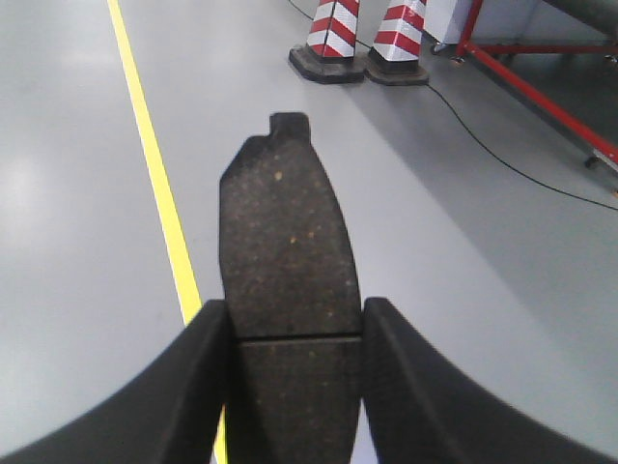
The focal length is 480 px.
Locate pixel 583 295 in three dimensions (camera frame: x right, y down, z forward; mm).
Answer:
(974, 285, 1624)

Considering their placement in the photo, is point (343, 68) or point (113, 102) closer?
point (113, 102)

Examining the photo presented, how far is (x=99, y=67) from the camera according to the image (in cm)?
225.1

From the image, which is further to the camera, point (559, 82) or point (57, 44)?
point (559, 82)

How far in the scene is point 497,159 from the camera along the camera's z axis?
2206 millimetres

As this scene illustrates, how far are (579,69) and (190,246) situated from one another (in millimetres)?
2966

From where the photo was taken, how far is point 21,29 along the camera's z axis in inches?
95.48

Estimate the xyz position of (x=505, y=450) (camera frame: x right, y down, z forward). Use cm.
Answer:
(3.0, 3.5, 7.0)

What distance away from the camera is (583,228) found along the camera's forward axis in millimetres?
1908

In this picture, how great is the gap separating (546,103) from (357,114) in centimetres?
98.1

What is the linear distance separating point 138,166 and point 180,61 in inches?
35.90

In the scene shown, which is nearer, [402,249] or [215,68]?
[402,249]

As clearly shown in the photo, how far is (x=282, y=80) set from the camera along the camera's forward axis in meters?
2.46

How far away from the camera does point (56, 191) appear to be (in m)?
1.58

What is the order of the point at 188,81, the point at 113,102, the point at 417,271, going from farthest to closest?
the point at 188,81 > the point at 113,102 > the point at 417,271

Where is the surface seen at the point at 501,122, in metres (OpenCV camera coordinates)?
(1.072, -0.464, 2.498)

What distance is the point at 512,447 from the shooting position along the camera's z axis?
0.07 meters

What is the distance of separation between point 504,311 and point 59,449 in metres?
1.62

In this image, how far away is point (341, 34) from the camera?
246.2 centimetres

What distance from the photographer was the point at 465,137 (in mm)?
2316

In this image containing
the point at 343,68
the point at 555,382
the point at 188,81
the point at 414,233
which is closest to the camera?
the point at 555,382

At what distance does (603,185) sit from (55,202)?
226.2 centimetres

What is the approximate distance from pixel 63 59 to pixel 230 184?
2.47 metres
